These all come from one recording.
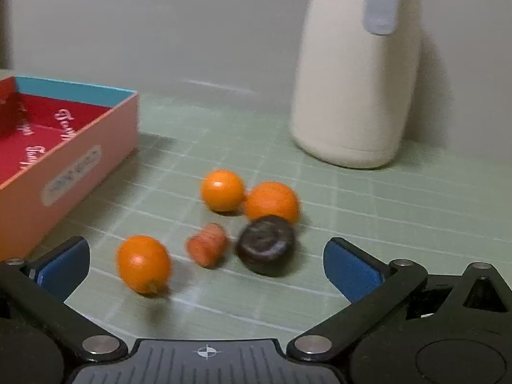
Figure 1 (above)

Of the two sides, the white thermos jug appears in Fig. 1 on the right.
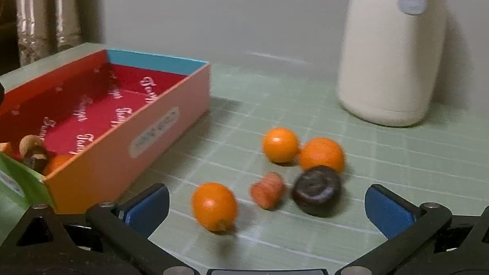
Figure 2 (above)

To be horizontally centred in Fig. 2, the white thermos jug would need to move left.
